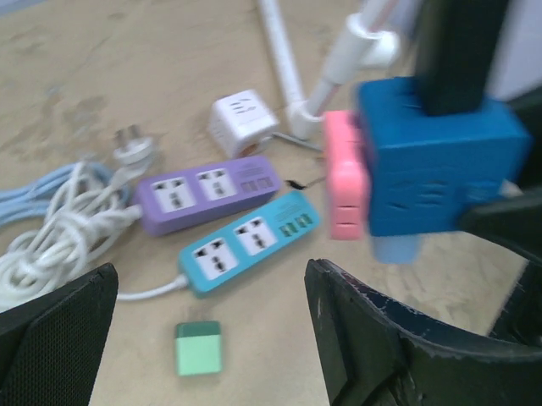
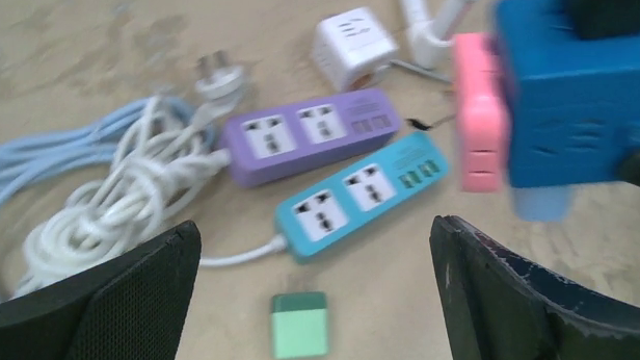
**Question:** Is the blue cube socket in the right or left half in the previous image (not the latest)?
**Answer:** Right

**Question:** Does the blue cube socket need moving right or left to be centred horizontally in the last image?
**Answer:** Left

